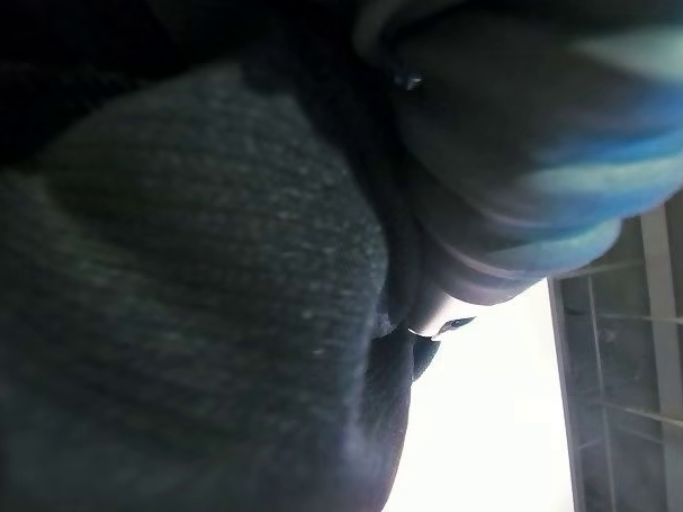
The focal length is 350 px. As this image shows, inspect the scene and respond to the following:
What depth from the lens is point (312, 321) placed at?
66 millimetres

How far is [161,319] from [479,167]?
0.277 ft

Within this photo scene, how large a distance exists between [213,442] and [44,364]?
0.153ft

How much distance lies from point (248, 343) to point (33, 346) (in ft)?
0.167

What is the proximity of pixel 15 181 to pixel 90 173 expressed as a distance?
0.047ft

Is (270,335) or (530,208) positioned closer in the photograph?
(530,208)

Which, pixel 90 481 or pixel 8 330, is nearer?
pixel 90 481

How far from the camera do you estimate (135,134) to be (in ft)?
0.285

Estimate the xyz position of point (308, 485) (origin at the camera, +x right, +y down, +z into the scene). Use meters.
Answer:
(-0.005, 0.037, 0.053)

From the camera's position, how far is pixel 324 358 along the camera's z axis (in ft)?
0.196

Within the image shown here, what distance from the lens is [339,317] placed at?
64 millimetres

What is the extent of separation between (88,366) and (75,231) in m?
0.034

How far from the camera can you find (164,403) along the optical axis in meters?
0.084

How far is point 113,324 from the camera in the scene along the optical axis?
8.8 cm

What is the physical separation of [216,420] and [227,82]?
0.072 metres

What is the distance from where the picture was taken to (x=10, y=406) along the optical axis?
72 mm

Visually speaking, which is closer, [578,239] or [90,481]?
[90,481]

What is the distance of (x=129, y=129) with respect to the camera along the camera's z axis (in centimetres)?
8.2

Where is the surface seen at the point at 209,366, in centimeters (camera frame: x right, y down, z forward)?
(-3.5, 2.9, 9.0)

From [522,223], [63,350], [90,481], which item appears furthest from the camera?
[63,350]

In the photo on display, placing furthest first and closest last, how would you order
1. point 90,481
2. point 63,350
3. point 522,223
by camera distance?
point 63,350, point 522,223, point 90,481

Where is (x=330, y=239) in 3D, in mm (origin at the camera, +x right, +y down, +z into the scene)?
(-2, -3, 69)

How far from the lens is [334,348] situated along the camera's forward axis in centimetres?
6.1
